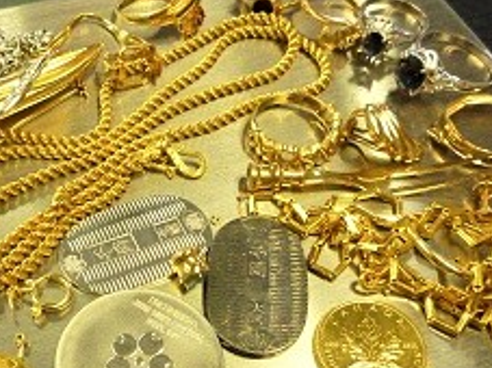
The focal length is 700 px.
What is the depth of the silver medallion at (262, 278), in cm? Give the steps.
Edges: (255, 216), (255, 357)
True size: about 2.8 cm
Apparent size = 357 - 216 = 141 px
Depth = focal length * true size / apparent size = 700 * 2.8 / 141 = 13.9 cm
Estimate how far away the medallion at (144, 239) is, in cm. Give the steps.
Edges: (59, 265), (210, 222)
True size: about 3.1 cm
Apparent size = sqrt((210 - 59)^2 + (265 - 222)^2) = 157 px
Depth = focal length * true size / apparent size = 700 * 3.1 / 157 = 13.8 cm
